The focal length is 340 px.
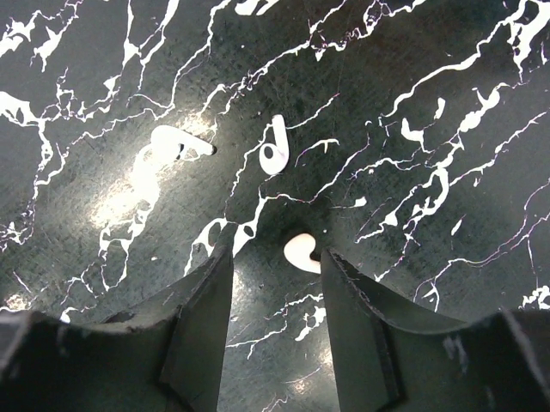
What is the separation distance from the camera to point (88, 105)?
18.1cm

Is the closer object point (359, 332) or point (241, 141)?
point (359, 332)

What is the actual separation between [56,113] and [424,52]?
0.204 metres

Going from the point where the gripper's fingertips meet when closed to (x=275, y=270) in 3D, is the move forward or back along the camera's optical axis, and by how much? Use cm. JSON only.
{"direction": "forward", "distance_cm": 4.8}

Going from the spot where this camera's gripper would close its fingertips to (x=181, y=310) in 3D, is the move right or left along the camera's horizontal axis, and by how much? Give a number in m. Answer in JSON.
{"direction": "left", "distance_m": 0.021}

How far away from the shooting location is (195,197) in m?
0.190

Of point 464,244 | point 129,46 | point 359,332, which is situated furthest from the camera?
point 464,244

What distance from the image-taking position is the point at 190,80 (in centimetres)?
18.1

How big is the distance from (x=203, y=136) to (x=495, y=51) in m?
0.168

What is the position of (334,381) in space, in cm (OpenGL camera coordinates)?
(3.5, -10.7, -20.9)

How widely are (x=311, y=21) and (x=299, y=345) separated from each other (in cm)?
18.6

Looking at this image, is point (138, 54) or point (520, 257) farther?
point (520, 257)

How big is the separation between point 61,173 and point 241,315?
0.131m

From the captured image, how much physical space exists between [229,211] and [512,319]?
0.166m

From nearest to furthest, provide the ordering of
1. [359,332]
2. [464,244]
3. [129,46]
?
[359,332]
[129,46]
[464,244]

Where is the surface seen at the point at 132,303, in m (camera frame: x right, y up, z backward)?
(-0.086, -0.056, -0.198)

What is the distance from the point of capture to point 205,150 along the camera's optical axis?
0.183 metres

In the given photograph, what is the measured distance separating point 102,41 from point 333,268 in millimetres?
168

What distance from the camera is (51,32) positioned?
0.577 ft

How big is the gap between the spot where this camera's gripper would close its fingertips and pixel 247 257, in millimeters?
50

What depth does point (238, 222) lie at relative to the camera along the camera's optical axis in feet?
0.633

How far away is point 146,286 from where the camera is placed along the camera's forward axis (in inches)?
7.74

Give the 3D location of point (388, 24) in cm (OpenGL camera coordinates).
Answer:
(5.9, 10.0, -18.0)

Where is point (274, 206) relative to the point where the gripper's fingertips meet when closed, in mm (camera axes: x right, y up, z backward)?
(0, 21, -43)

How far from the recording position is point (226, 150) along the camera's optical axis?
0.187 metres

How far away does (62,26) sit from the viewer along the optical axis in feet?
0.576

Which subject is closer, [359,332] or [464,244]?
[359,332]
